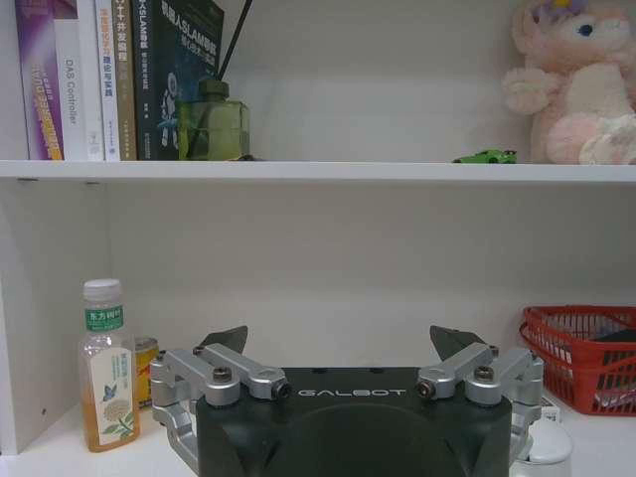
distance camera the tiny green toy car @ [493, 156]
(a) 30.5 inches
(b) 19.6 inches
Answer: (b)
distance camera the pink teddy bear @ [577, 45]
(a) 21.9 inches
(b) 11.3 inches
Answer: (a)
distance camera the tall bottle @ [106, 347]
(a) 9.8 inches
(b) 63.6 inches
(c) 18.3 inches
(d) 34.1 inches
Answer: (c)
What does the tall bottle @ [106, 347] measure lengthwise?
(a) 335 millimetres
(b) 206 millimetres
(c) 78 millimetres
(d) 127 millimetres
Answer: (b)
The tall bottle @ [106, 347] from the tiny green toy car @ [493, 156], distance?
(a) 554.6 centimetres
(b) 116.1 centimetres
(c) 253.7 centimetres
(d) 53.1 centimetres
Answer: (d)
